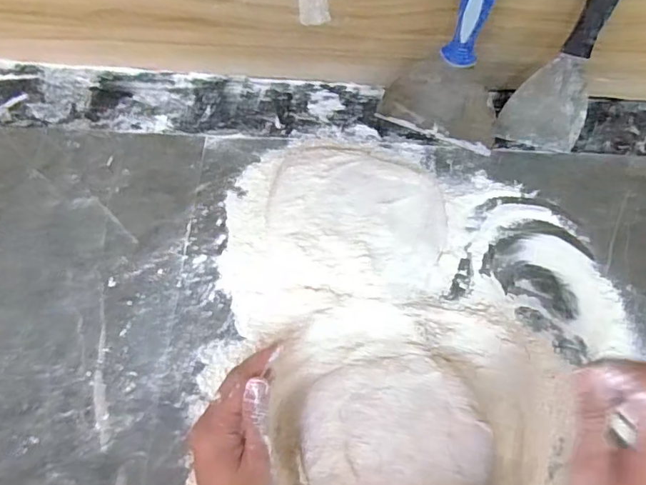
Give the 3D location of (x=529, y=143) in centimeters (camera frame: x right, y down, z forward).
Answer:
(26.0, -12.5, 63.6)

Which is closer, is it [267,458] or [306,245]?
[267,458]

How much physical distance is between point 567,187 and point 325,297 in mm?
324

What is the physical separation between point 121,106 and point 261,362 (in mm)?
396

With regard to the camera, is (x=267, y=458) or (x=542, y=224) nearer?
(x=267, y=458)

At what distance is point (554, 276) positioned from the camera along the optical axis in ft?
1.870

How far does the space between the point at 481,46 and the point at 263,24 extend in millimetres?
251

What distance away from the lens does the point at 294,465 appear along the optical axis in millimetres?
489

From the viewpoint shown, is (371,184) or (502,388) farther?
(371,184)

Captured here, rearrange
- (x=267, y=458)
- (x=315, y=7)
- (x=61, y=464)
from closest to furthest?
1. (x=267, y=458)
2. (x=61, y=464)
3. (x=315, y=7)

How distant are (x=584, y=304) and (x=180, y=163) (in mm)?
489

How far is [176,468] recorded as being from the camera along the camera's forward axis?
506 mm

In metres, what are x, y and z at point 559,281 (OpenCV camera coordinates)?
(0.264, 0.043, 0.569)

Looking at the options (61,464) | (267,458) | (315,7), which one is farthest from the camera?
(315,7)

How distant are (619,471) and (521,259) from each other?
11.34 inches

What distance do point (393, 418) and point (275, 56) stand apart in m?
0.451

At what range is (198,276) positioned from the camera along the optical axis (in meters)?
0.575

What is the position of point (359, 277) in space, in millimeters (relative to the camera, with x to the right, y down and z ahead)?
(38, 35, 533)

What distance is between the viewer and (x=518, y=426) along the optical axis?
1.647 feet

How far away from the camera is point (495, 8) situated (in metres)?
0.525

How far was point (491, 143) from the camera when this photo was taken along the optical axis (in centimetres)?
61.8

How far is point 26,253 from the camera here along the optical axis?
57.0 centimetres

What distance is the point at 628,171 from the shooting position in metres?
0.613
